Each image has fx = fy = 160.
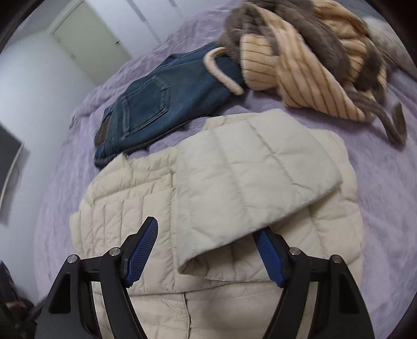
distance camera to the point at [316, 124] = 19.7cm.
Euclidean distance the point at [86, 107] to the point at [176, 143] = 77.2cm.
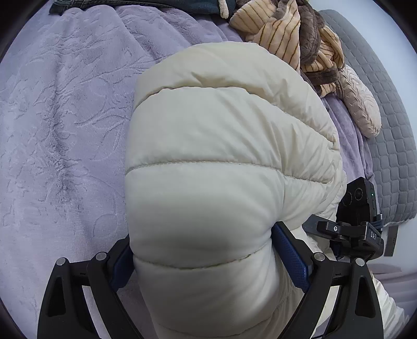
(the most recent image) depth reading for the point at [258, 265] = 8.9cm.
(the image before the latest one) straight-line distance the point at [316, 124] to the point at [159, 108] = 28.9cm.
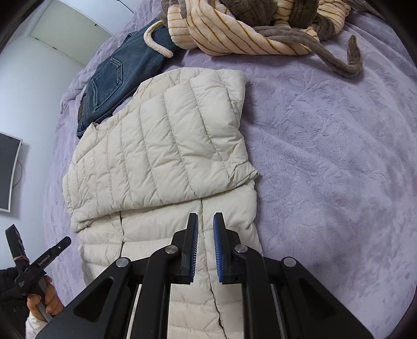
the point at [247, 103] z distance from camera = 19.0cm.
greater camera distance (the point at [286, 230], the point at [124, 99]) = The point at [124, 99].
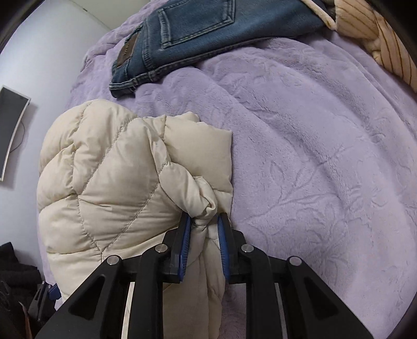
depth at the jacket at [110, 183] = 9.3cm.
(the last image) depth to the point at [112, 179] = 9.4cm.
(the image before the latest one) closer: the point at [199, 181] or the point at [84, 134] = The point at [199, 181].
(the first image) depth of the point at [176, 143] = 26.7cm.
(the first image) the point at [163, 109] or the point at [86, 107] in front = The point at [163, 109].
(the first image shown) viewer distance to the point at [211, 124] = 22.6cm.
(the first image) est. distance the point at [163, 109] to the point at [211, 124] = 13.0cm.
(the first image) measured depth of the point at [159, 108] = 29.4cm.
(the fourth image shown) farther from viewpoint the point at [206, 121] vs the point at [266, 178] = The point at [206, 121].
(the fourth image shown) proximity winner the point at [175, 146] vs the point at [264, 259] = The point at [264, 259].
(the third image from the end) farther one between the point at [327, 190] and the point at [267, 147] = The point at [327, 190].
